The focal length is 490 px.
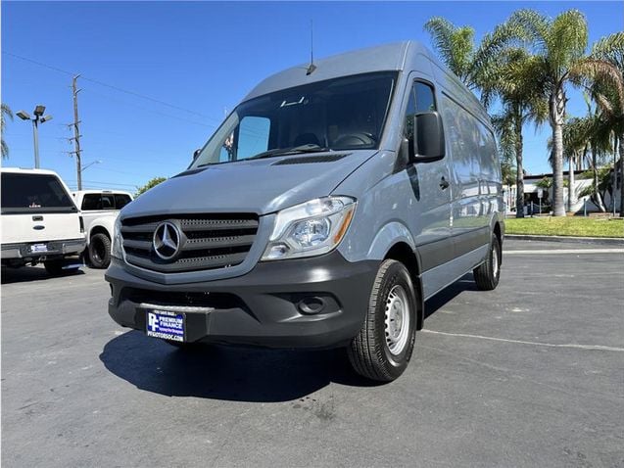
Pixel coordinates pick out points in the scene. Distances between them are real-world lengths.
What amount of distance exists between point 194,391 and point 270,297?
1200mm

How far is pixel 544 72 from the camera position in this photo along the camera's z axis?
1932cm

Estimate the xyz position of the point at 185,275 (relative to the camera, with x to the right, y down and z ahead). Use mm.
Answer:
(-783, 258, 3009)

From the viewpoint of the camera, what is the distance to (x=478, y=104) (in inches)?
275

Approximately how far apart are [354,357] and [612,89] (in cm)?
2025

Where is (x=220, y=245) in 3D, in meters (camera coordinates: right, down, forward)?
(-0.55, 0.07, 2.93)

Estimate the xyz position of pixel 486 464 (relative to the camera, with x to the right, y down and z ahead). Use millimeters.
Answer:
(874, 1157, 2433)

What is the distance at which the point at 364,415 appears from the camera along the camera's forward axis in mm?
2990

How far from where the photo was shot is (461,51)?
22.1 metres

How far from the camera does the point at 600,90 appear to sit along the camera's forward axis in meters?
19.6

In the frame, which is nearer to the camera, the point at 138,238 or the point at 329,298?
the point at 329,298

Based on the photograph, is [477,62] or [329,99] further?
[477,62]

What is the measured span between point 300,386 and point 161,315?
1123 millimetres

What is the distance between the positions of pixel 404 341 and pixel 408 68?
2.24m

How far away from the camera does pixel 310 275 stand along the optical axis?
2764mm

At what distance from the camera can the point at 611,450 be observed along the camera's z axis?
2555 mm

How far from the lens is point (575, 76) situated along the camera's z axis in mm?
18600

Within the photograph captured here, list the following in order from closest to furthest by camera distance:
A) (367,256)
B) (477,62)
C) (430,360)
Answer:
(367,256)
(430,360)
(477,62)

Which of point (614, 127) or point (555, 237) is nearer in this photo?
point (555, 237)

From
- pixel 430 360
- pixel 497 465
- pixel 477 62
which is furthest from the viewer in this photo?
pixel 477 62

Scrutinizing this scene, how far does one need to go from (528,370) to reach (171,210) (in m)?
2.86

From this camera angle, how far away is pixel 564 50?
60.3 feet

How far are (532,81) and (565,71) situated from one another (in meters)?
1.23
